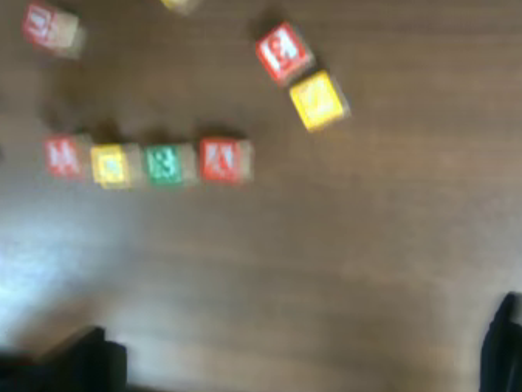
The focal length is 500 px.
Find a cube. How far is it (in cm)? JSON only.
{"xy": [226, 152], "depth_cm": 38.9}
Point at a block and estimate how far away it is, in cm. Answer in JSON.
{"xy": [319, 103], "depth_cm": 36.4}
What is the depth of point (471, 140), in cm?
36.2
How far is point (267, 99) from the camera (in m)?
0.406
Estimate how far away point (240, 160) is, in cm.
39.4
